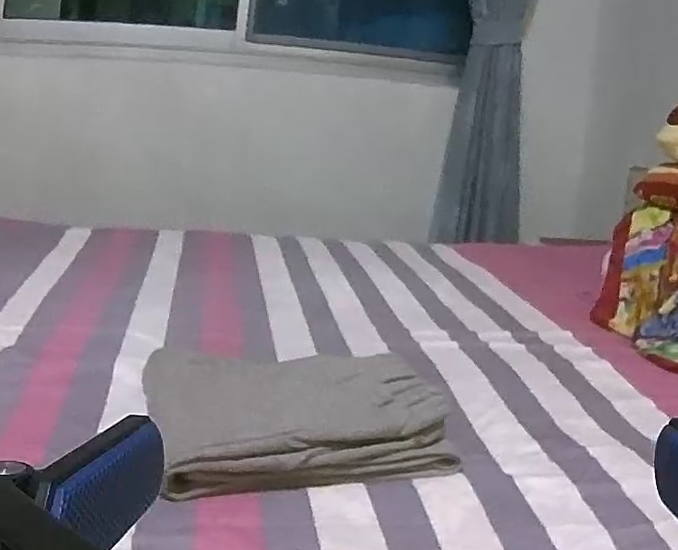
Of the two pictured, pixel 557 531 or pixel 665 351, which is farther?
pixel 665 351

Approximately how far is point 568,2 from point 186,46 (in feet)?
4.321

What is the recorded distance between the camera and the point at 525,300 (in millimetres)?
1380

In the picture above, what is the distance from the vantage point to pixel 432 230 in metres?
2.515

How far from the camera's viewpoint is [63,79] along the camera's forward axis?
2.160 m

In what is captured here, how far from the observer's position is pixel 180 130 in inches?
89.78

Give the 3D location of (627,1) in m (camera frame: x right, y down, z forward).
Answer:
(0.951, -0.918, 2.262)

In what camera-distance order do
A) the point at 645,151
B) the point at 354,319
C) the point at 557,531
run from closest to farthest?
the point at 557,531 → the point at 354,319 → the point at 645,151

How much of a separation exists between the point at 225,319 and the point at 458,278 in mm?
562

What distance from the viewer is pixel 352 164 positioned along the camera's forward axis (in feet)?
7.968

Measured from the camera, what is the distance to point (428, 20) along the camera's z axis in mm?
2425

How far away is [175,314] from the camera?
110.9 cm

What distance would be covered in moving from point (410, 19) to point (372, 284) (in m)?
1.355

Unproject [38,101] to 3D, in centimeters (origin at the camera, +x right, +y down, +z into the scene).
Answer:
(-93.8, -52.3, 215.2)

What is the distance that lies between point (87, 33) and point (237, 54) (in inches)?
19.12

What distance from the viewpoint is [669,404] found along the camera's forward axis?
36.59 inches

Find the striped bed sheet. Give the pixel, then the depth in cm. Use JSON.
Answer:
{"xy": [513, 352], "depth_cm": 107.7}

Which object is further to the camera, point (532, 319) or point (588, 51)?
point (588, 51)
